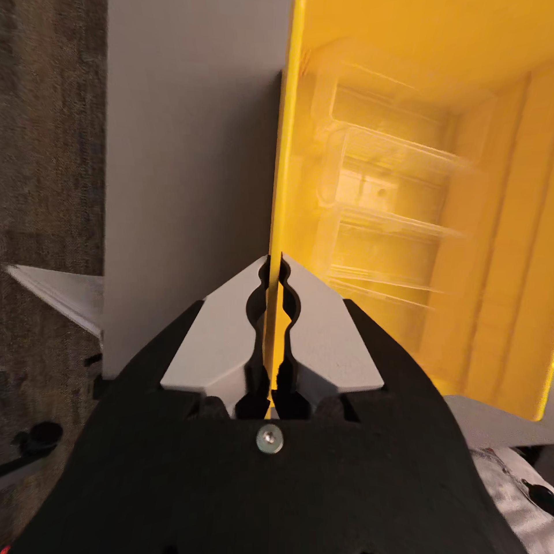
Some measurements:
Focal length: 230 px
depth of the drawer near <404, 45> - 17.2 centimeters.
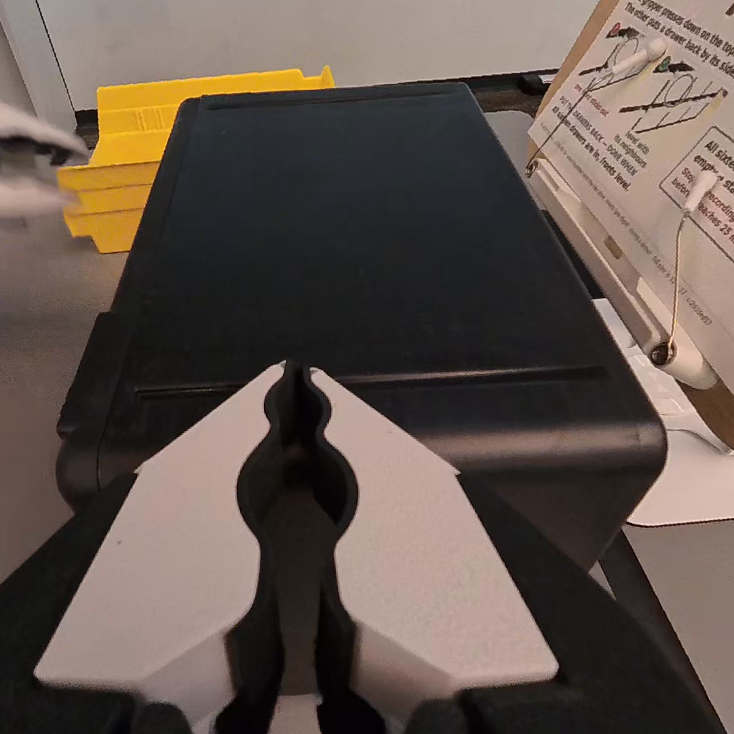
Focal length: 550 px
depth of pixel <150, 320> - 17.2 centimeters.
